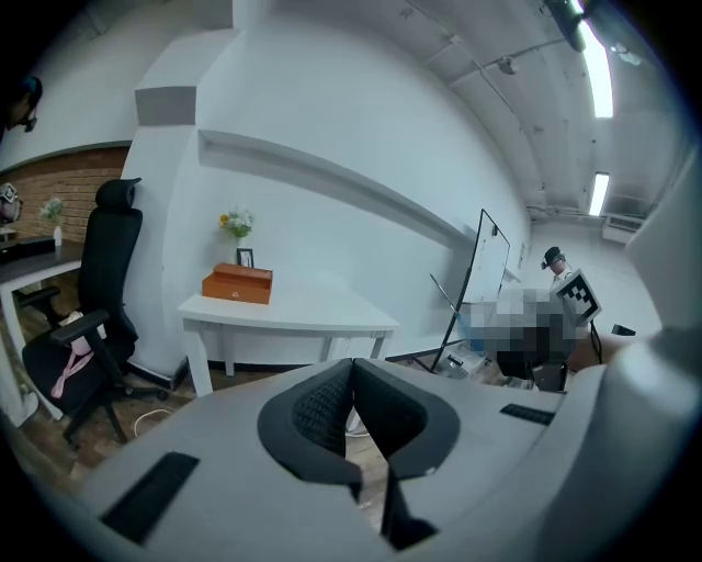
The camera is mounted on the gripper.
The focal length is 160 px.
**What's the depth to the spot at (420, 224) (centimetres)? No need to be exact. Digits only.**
147

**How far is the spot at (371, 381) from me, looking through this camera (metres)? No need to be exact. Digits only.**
0.09

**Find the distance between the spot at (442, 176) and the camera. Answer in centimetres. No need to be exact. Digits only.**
130

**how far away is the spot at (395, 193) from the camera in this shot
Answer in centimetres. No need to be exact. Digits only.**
115

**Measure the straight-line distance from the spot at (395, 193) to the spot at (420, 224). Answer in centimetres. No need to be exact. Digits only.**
47

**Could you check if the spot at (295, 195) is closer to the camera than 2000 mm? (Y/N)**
Y

